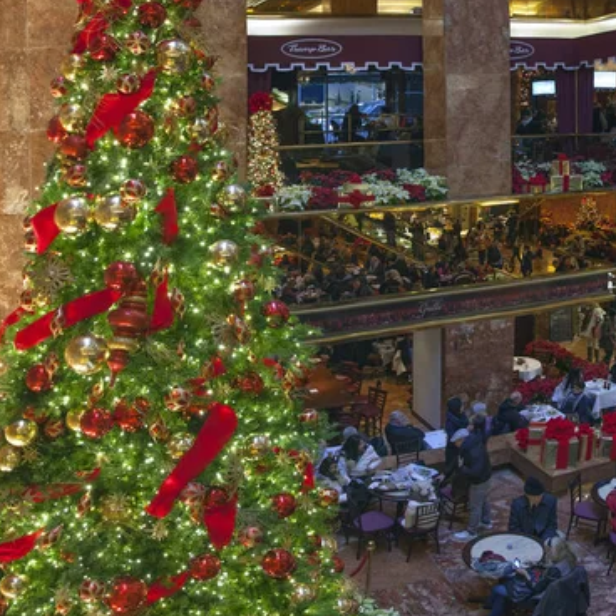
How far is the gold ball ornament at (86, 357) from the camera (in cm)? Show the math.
Endpoints: (64, 355), (107, 355)
True size ~ 19.5 cm
Apparent size = 107 - 64 = 43 px
Focal length ~ 880 px
Distance = focal length * true size / apparent size = 880 * 19.5 / 43 = 399.1 cm
